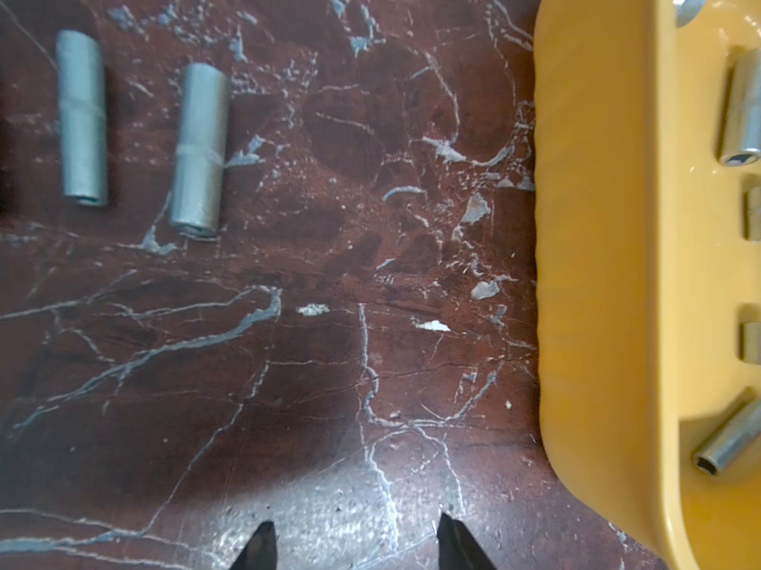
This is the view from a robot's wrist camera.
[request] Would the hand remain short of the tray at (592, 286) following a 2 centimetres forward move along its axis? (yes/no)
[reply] Yes
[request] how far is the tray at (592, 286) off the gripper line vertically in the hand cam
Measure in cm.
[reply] 4.6 up
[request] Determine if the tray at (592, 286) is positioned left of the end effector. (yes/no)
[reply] No
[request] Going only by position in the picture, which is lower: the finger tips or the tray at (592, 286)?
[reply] The finger tips
